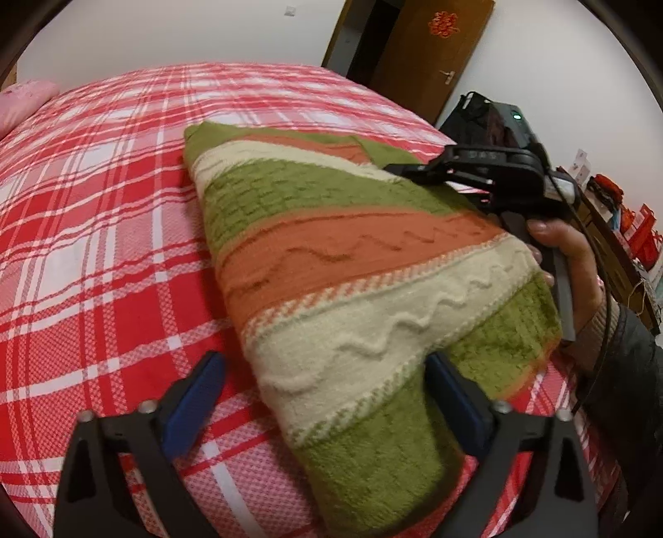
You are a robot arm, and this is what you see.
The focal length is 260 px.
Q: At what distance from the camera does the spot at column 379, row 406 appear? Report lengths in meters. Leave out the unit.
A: 0.078
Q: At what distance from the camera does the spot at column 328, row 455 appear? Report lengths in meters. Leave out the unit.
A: 0.068
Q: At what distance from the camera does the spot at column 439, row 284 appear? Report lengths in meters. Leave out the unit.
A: 0.103
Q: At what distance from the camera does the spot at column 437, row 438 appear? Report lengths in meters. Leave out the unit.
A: 0.083
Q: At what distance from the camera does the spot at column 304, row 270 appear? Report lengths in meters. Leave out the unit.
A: 0.087
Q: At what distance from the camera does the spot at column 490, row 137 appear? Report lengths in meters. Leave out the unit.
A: 0.195
